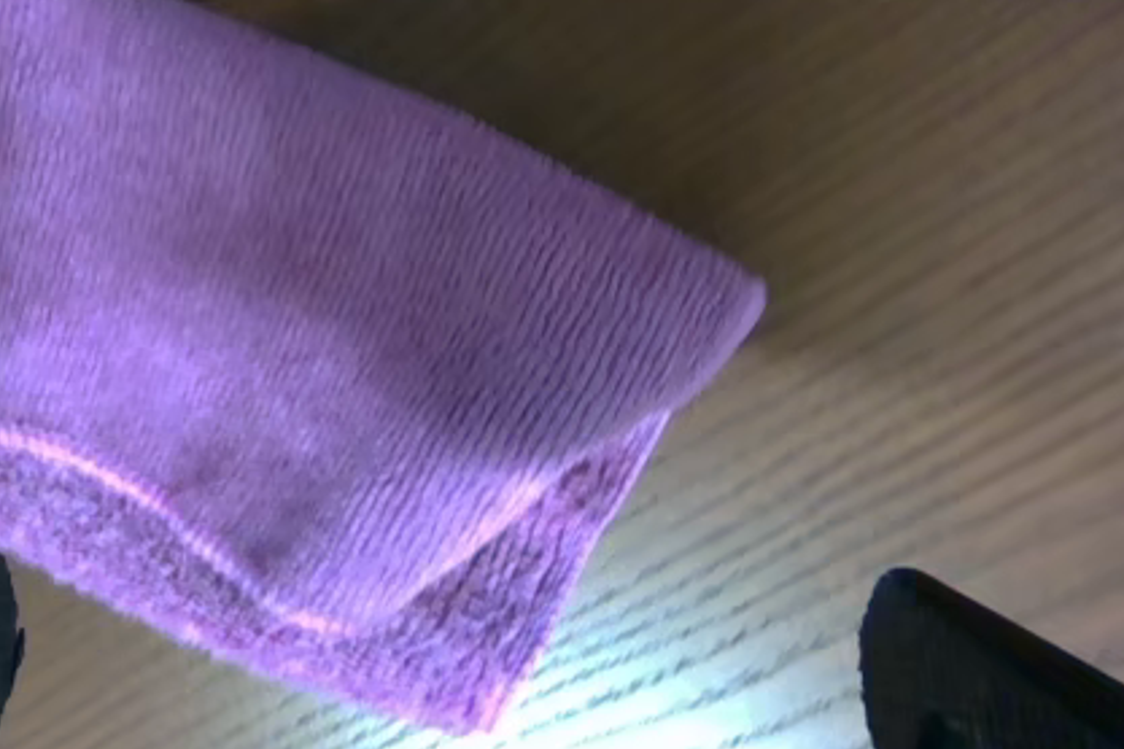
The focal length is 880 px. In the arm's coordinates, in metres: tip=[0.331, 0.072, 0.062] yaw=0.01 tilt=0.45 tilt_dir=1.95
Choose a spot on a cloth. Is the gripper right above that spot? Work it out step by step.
Cloth: pixel (30, 238)
Going straight down, the gripper lands at: (480, 536)
Error right in the picture ≈ -0.082 m
Error up in the picture ≈ 0.048 m
Picture right, in the arm's axes = (cos(yaw), sin(yaw)) = (cos(0.01), sin(0.01)) = (1.000, 0.010)
Picture up, in the arm's axes = (-sin(yaw), cos(yaw)) = (-0.010, 1.000)
Move = error right × picture right + error up × picture up = -0.082 × (1.000, 0.010) + 0.048 × (-0.010, 1.000) = (-0.082, 0.047) m
Target = tip + move = (0.331, 0.072) + (-0.082, 0.047) = (0.249, 0.119) m
Distance to move = √((-0.082)² + 0.047²) = 0.095 m
Lined up (within 0.02 m)? 0.095 ≥ 0.02, so no
